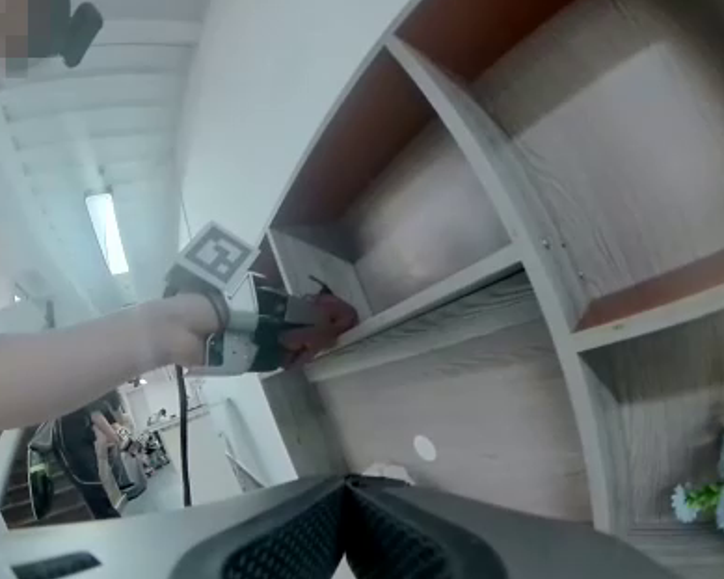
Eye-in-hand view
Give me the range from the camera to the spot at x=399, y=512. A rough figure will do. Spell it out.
seven centimetres
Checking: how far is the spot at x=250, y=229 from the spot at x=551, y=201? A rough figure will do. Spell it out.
eighty-three centimetres
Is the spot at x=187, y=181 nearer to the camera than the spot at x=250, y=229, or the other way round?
the spot at x=250, y=229
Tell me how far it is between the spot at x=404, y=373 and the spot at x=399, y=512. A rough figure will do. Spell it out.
thirty-nine centimetres
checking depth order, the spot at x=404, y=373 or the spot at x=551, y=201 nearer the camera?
the spot at x=551, y=201
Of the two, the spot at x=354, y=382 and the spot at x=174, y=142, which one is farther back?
the spot at x=174, y=142
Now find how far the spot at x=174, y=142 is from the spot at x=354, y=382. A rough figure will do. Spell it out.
two hundred twenty-six centimetres
